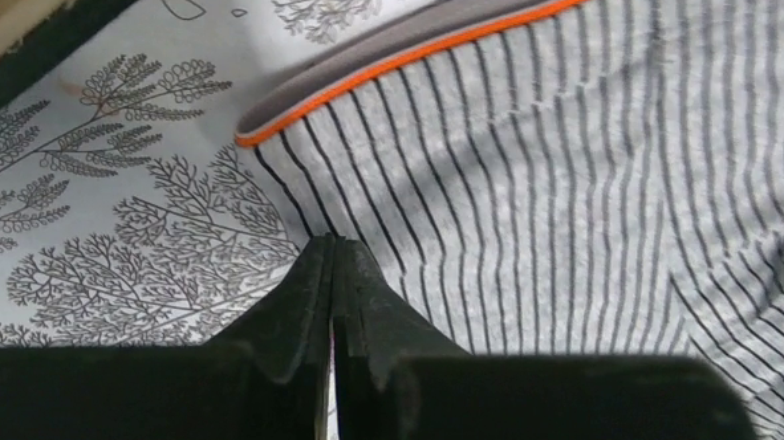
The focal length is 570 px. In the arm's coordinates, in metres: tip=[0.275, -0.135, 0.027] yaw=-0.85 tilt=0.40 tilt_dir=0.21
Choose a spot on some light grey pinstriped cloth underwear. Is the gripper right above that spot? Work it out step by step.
Light grey pinstriped cloth underwear: pixel (613, 179)
Going straight down, the gripper lands at: (332, 227)
Gap right in the image: about 0.085 m
Gap up in the image: about 0.006 m
Image right, in the arm's axes = (cos(yaw), sin(yaw)) = (cos(-0.85), sin(-0.85)) = (0.660, -0.751)
Image up, in the arm's axes = (-sin(yaw), cos(yaw)) = (0.751, 0.660)
Move = gap right * image right + gap up * image up = 0.085 * (0.660, -0.751) + 0.006 * (0.751, 0.660) = (0.061, -0.060) m
Goal = tip + move = (0.275, -0.135) + (0.061, -0.060) = (0.336, -0.195) m
Distance to move = sqrt(0.061^2 + (-0.060)^2) = 0.086 m
Lined up (within 0.02 m)? 0.086 >= 0.02, so no
